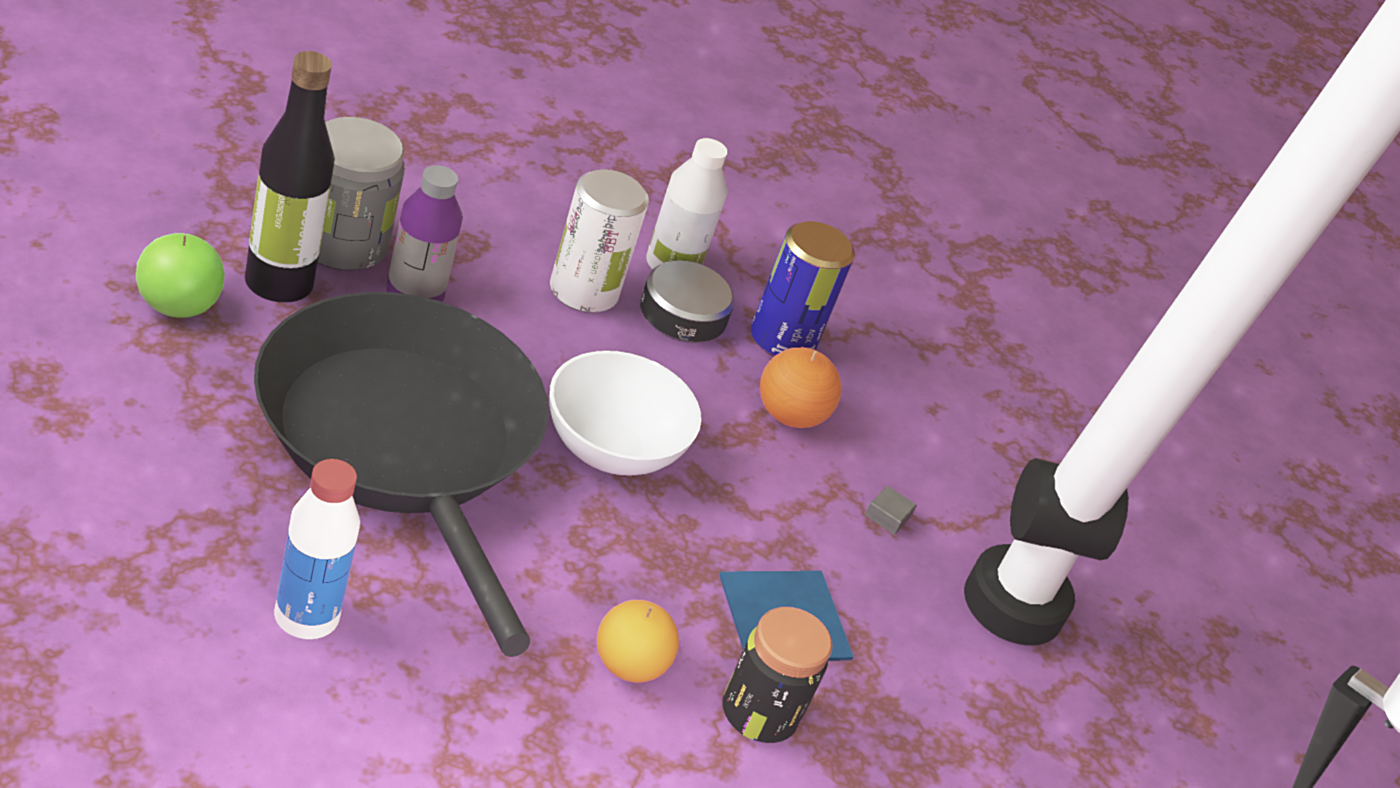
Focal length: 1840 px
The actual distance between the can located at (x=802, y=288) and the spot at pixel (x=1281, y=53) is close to 1.14 meters.
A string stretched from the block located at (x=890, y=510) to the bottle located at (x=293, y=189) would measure 0.57 meters.
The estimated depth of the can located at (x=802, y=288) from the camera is 1.67 meters.
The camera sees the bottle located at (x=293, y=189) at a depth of 1.53 meters.
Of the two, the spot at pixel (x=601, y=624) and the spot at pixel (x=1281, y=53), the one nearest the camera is the spot at pixel (x=601, y=624).
